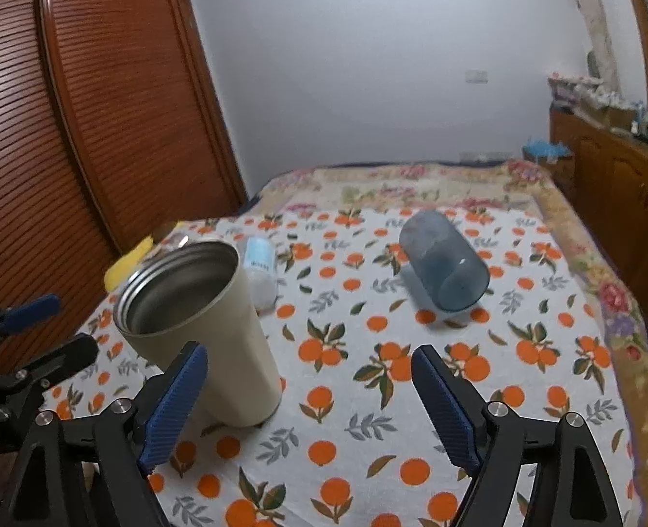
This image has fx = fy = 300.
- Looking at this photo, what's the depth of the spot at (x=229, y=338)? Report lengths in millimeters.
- 154 mm
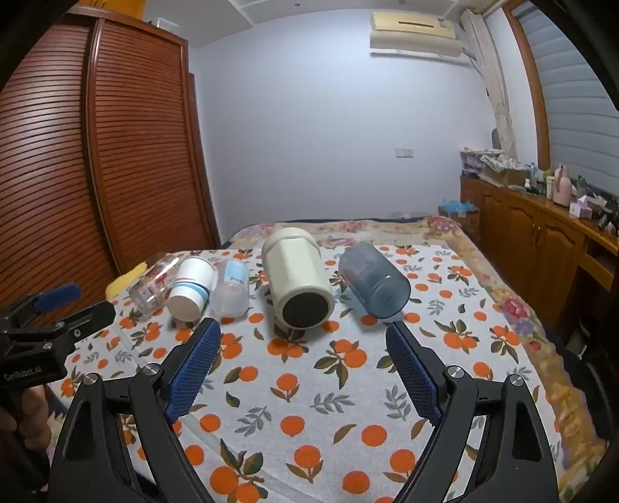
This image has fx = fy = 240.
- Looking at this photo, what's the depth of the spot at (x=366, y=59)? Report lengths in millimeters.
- 1564 mm
